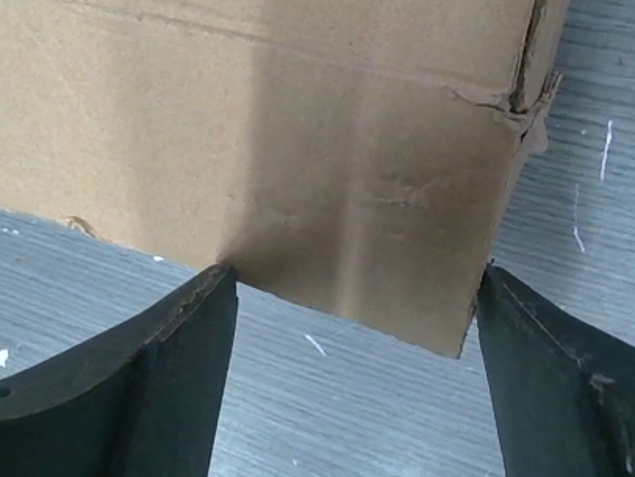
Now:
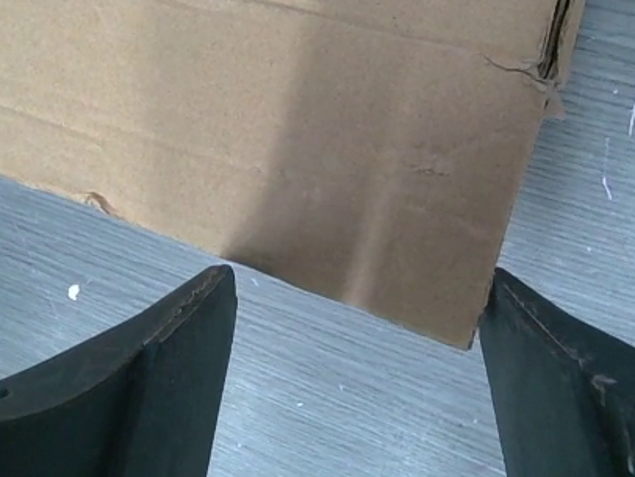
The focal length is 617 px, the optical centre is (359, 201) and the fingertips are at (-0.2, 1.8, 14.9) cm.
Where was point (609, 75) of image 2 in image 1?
[575, 114]
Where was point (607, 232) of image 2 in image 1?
[581, 288]
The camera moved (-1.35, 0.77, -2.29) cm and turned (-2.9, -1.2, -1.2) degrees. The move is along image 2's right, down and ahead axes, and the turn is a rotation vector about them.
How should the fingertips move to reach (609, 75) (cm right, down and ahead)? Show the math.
Match in image 1: (575, 114)
Lens distortion: small
Without the rotation = (575, 114) rotated by (2.9, 1.2, 1.2) degrees = (594, 86)
Disparity in x = 594 - 609 = -15 px
Pixels from centre = 594 - 359 = 235 px
Depth = (focal length × move right - pixels from centre × move ahead) / disparity = (617 × (-1.35) - 235 × (-2.29)) / (-15) = (-832.95 - (-538.15)) / (-15) = -294.8 / (-15) = 19.7 cm
Right of the camera = (x - centre x) × depth / focal length = (609 - 359) × 19.7 / 617 = 8.0 cm
Down from the camera = (y - centre y) × depth / focal length = (75 - 201) × 19.7 / 617 = -4.0 cm
From the fingertips = (right, down, depth) - fingertips = (8.0, -4.0, 19.7) - (-0.2, 1.8, 14.9) = (8.2, -5.8, 4.8) cm
Between the fingers? no
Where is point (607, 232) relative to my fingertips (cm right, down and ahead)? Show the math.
Match in image 1: (581, 288)
Lens distortion: small
Without the rotation = (581, 288) rotated by (2.9, 1.2, 1.2) degrees = (593, 262)
Disparity in y = 262 - 232 = 30 px
Pixels from centre = 262 - 201 = 61 px
Depth = (focal length × move down - pixels from centre × move ahead) / disparity = (617 × 0.77 - 61 × (-2.29)) / 30 = (475.09 - (-139.69)) / 30 = 614.78 / 30 = 20.5 cm
Right of the camera = (x - centre x) × depth / focal length = (607 - 359) × 20.5 / 617 = 8.2 cm
Down from the camera = (y - centre y) × depth / focal length = (232 - 201) × 20.5 / 617 = 1.0 cm
From the fingertips = (right, down, depth) - fingertips = (8.2, 1.0, 20.5) - (-0.2, 1.8, 14.9) = (8.4, -0.8, 5.6) cm
Between the fingers? no
